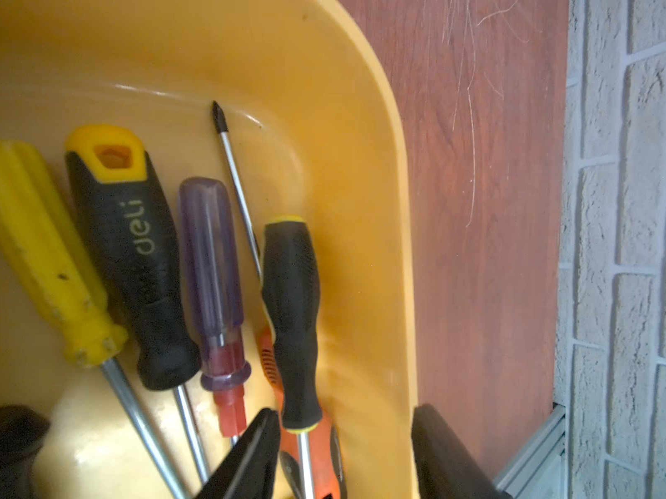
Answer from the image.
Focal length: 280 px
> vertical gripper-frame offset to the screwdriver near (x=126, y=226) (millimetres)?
Roughly 56 mm up.
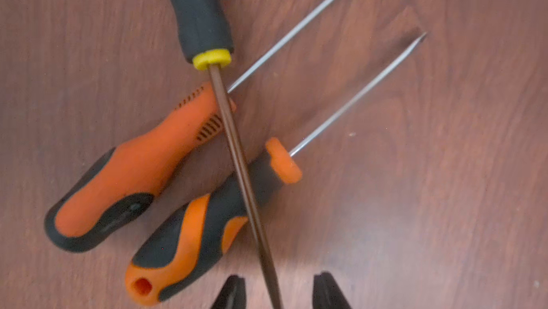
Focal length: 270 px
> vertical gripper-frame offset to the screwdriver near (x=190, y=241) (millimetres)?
Roughly 10 mm up.
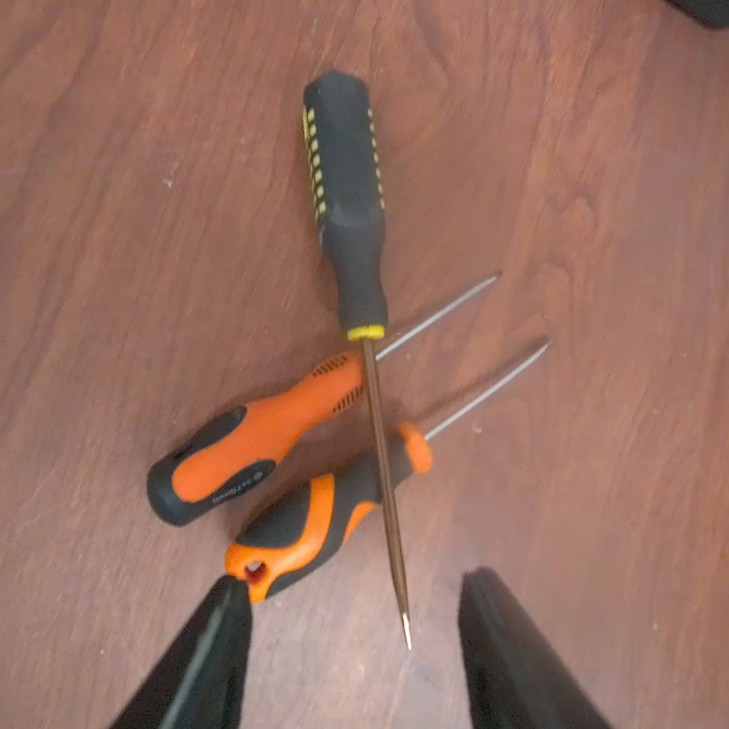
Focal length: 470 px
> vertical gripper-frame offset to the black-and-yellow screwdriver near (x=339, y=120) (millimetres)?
Roughly 70 mm up.
